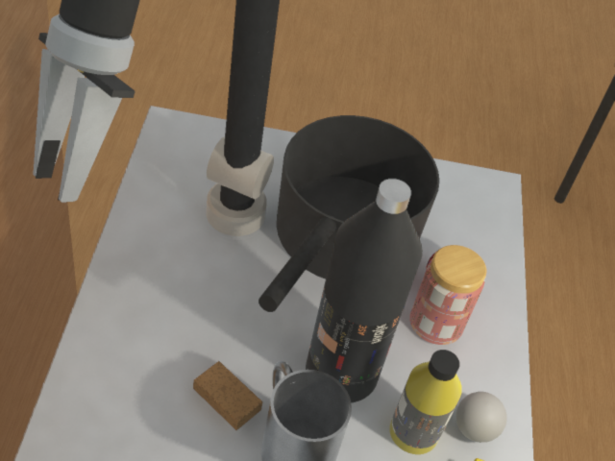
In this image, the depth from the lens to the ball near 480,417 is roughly 98.5cm.
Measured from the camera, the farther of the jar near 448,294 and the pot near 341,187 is the pot.
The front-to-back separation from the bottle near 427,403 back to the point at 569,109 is 172.6cm.
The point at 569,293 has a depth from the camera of 217.4cm.
